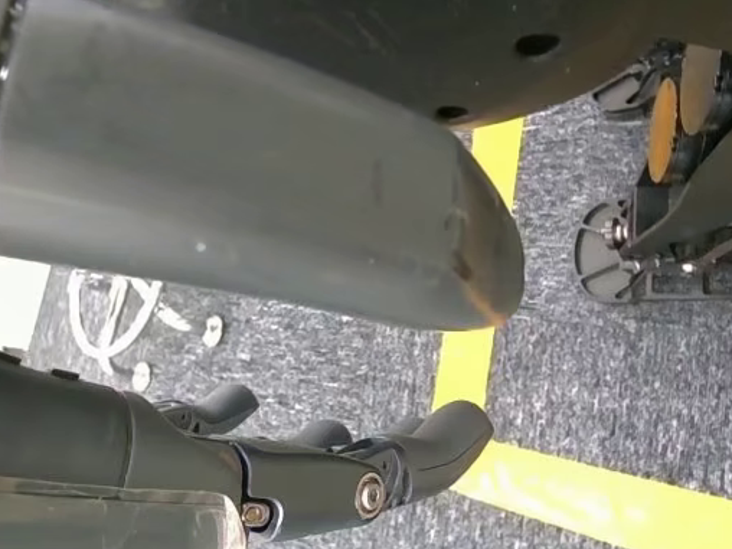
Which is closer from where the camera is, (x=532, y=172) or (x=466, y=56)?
(x=466, y=56)

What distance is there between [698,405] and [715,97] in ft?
1.218

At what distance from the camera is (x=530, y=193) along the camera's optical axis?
712 mm

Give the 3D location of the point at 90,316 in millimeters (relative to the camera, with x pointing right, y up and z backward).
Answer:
(-538, -81, -1169)

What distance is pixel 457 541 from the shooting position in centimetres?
67.7

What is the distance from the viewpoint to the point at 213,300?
1.033m

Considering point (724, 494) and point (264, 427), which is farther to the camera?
point (264, 427)

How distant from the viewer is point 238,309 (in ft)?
3.253

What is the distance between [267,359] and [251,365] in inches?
1.50

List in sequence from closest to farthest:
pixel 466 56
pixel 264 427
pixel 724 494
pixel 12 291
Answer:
pixel 466 56 → pixel 724 494 → pixel 264 427 → pixel 12 291

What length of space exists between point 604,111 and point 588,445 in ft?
1.130

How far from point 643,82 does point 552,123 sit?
10.3 cm

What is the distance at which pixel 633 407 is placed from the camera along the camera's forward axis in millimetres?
599

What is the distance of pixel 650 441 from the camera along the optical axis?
58.4 centimetres

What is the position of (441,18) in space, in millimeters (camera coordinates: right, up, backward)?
(14, 48, -116)

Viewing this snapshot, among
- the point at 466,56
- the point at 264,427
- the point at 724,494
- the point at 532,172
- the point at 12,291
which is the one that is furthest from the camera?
the point at 12,291

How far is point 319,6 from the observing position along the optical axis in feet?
0.378

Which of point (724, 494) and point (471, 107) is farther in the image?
point (724, 494)

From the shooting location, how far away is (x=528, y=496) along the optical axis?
0.641m

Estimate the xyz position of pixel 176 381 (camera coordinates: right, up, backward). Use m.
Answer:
(-0.325, -0.182, -1.038)

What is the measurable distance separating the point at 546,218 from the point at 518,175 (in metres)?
0.068

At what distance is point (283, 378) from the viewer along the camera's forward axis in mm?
897

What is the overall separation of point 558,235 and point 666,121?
32.9 centimetres
